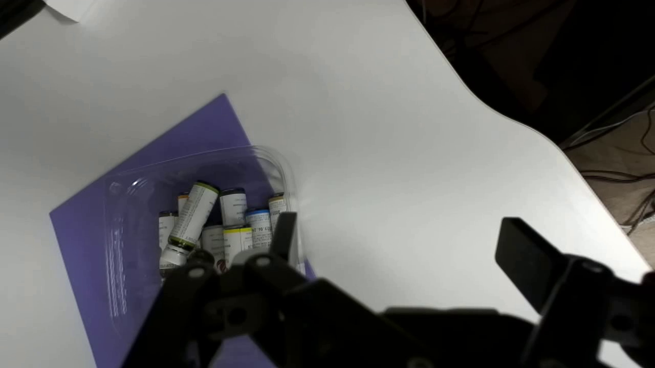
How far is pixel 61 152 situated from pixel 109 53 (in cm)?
13.5

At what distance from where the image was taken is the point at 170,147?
416 mm

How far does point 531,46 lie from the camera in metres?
1.03

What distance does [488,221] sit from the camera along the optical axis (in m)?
0.32

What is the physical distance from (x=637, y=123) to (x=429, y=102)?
924 mm

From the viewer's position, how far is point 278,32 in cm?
39.2

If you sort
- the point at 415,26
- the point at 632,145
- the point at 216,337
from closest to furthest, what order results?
1. the point at 216,337
2. the point at 415,26
3. the point at 632,145

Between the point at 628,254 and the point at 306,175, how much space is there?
0.27m

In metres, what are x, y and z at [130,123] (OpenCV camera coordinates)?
(-0.231, -0.073, 0.437)

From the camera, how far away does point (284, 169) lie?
0.37 metres

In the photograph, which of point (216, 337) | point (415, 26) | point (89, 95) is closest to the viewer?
point (216, 337)

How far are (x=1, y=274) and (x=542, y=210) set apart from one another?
61.7 cm

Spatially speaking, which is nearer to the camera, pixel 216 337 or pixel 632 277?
pixel 216 337

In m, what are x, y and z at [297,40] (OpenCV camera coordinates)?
(-0.033, -0.149, 0.385)

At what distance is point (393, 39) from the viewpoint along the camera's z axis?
14.02 inches

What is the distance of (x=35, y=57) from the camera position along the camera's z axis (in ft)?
1.62

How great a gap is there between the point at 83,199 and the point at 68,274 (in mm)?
90

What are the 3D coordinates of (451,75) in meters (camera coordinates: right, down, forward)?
(0.110, -0.099, 0.338)

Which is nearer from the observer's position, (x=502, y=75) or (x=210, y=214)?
(x=210, y=214)

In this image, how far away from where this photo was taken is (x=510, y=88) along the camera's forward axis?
1.03m

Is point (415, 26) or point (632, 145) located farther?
point (632, 145)

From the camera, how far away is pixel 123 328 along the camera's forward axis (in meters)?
0.41
